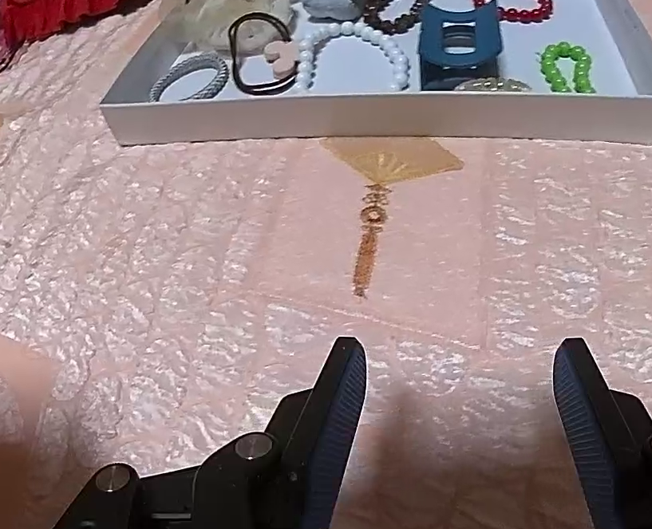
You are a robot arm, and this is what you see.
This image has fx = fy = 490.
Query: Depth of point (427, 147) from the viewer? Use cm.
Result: Estimated at 24.5 cm.
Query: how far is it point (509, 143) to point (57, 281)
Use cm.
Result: roughly 25.5 cm
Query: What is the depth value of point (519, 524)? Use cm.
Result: It's about 13.9 cm away.
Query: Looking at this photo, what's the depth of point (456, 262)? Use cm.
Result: Maybe 20.2 cm.
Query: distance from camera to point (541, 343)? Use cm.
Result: Approximately 17.3 cm.
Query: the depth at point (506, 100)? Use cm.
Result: It's 21.8 cm away.
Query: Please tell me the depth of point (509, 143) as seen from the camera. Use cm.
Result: I'd estimate 23.6 cm.
